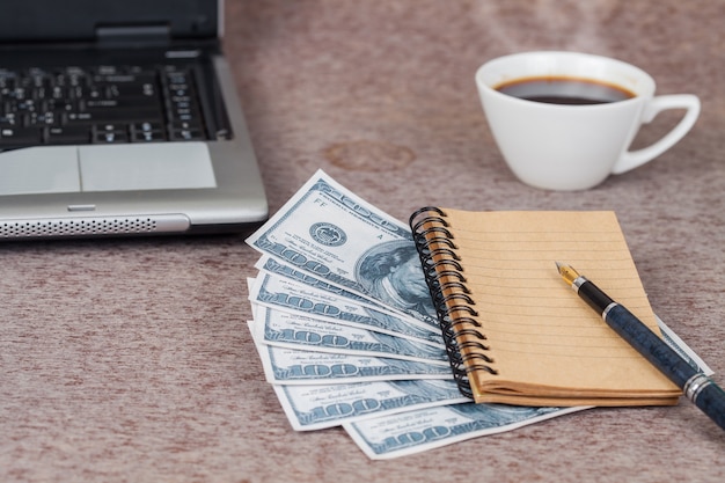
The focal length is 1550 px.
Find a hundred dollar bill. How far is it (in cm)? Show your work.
Position in the image: (468, 418)
Opposite edges: (360, 446), (701, 359)
Apparent size = sqrt((701 - 360)**2 + (446 - 359)**2) = 352 px
Real size ~ 15.1 cm
Distance from the camera = focal length * real size / apparent size = 1550 * 15.1 / 352 = 66.5 cm
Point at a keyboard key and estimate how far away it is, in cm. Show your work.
Position in the image: (67, 134)
Opposite edges: (45, 136), (89, 134)
Apparent size = sqrt((89 - 45)**2 + (136 - 134)**2) = 44 px
Real size ~ 2.4 cm
Distance from the camera = focal length * real size / apparent size = 1550 * 2.4 / 44 = 84.5 cm
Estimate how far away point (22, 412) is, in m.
0.67
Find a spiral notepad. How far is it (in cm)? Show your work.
Position in the image: (535, 307)
Opposite edges: (412, 214), (674, 402)
Apparent size = sqrt((674 - 412)**2 + (402 - 214)**2) = 322 px
Real size ~ 14.9 cm
Distance from the camera = focal length * real size / apparent size = 1550 * 14.9 / 322 = 71.7 cm
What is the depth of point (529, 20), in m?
1.16
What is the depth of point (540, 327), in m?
0.71
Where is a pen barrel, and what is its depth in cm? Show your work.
Position in the image: (650, 345)
Opposite edges: (609, 309), (688, 379)
Apparent size = sqrt((688 - 609)**2 + (379 - 309)**2) = 106 px
Real size ~ 4.6 cm
Distance from the camera = focal length * real size / apparent size = 1550 * 4.6 / 106 = 67.3 cm
